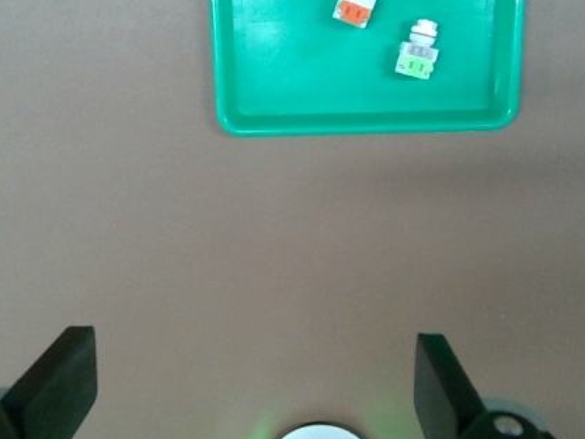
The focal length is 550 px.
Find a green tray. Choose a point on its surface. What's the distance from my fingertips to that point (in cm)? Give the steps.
Where the fingertips would meet: pixel (256, 364), depth ≈ 16.4 cm
Green tray: pixel (296, 72), depth ≈ 62.5 cm
Forward = object depth - fingertip depth = 62.5 - 16.4 = 46.1 cm
Right of the fingertips ≈ 1.7 cm
Down from the fingertips ≈ -16.2 cm
Straight-line distance = √(forward² + right² + down²) = √(46.1² + 1.7² + (-16.2)²) = 48.9 cm
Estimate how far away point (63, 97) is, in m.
0.638
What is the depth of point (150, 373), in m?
0.725
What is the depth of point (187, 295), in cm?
69.6
